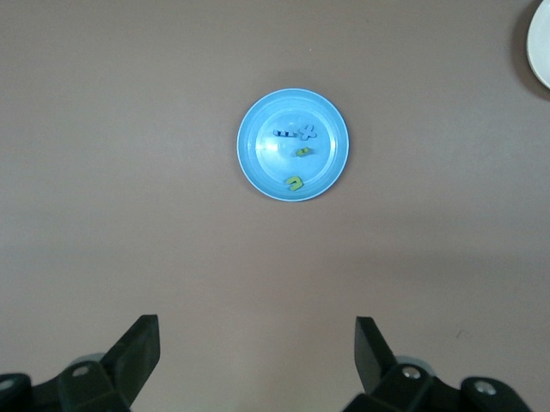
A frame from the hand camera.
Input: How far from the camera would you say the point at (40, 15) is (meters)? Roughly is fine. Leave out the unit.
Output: 0.63
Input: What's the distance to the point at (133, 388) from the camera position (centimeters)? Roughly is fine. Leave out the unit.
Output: 12
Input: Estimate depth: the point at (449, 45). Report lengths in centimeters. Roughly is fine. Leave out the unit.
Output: 58
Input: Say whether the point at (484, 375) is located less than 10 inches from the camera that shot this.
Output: No
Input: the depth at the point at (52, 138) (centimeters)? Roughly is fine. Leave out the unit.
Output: 66
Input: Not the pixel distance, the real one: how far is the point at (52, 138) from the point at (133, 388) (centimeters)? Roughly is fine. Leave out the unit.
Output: 69
